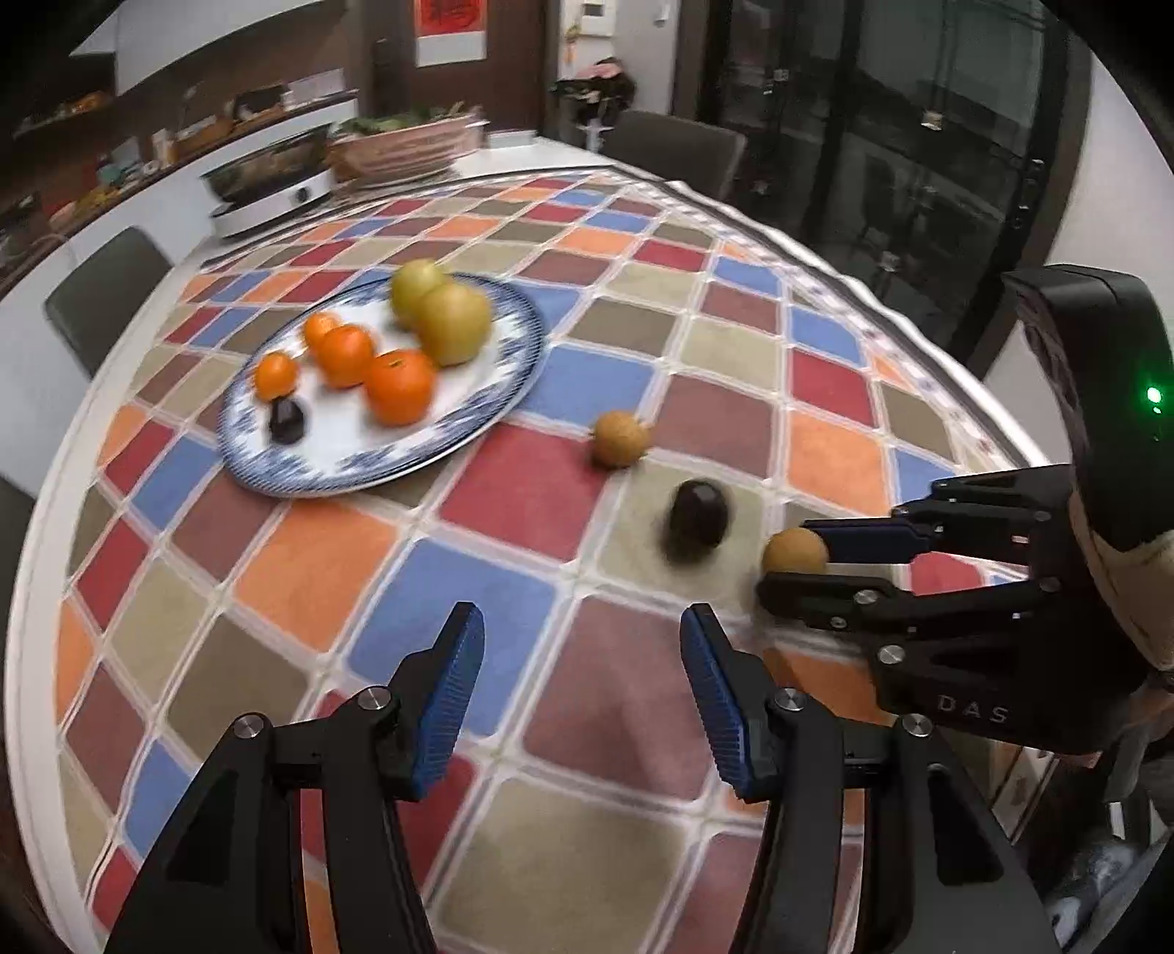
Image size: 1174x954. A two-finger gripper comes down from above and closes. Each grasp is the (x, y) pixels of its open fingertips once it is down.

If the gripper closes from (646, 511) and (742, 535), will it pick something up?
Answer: Yes

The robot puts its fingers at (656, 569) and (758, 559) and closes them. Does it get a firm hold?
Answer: No

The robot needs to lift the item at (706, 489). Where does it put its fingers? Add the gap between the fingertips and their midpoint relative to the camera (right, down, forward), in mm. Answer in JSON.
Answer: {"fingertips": [[642, 506], [745, 551]], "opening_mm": 49, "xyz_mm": [47, 12, 187]}

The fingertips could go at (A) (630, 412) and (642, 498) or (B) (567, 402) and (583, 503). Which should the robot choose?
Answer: A

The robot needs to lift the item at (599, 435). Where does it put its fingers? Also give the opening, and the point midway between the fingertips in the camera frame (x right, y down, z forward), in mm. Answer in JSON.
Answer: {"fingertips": [[594, 407], [627, 508]], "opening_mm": 66, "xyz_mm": [13, -22, 212]}

